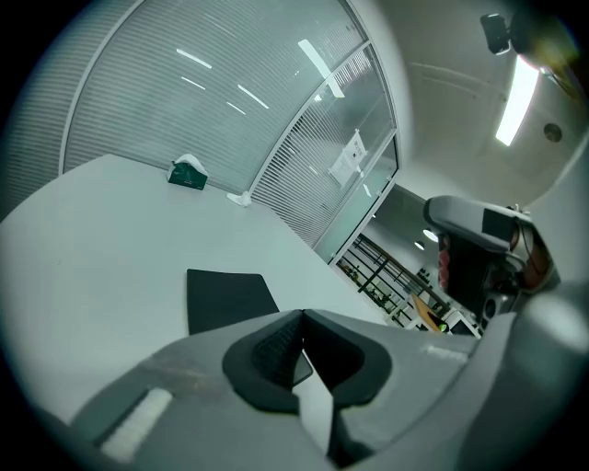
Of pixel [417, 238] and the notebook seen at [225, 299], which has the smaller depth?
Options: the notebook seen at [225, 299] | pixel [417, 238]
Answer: the notebook seen at [225, 299]
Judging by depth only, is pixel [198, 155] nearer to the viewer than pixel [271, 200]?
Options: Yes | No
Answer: Yes
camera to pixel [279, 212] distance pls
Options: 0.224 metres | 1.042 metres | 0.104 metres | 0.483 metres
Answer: 1.042 metres
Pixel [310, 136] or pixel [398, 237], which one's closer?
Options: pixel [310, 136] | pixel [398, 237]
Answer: pixel [310, 136]
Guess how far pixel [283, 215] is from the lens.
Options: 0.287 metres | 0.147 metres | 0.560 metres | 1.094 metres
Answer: 1.094 metres
